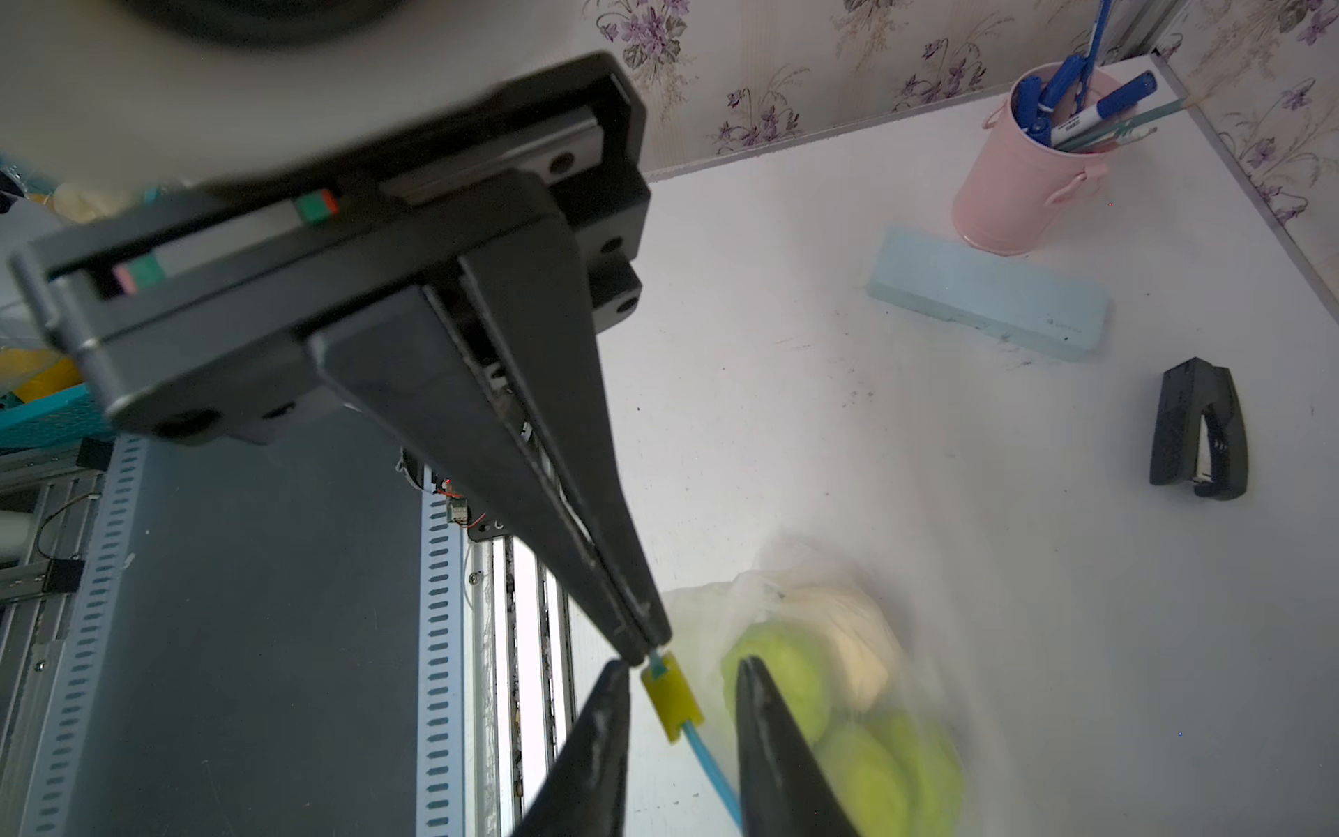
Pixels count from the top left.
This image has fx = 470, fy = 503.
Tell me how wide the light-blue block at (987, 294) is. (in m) 0.069 metres
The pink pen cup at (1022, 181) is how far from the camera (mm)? 401 millimetres
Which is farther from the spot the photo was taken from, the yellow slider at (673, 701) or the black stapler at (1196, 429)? the black stapler
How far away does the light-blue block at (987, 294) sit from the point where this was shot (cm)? 43.7 centimetres
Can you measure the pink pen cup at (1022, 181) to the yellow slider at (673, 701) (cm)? 48.8 centimetres
